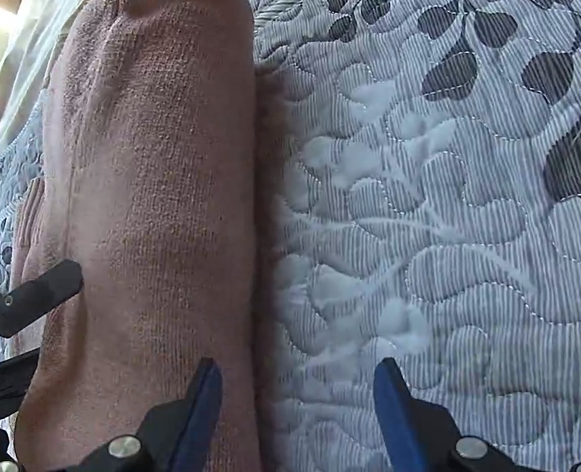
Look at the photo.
(1) How far does the surface at 204,293 sit from the surface at 341,181? Use millimeters.
Solution: 69 mm
(2) Who is nearer to the camera, the surface at 341,181 or the surface at 370,362?
Solution: The surface at 370,362
(3) Which is closer to the camera if you compare the surface at 87,143 and the surface at 547,118?
Solution: The surface at 547,118
(4) What's the range from the camera to the surface at 267,447? Use millimeters.
Solution: 155 mm
(5) quick check: the surface at 531,104 or the surface at 204,293 closer to cam?
Solution: The surface at 531,104
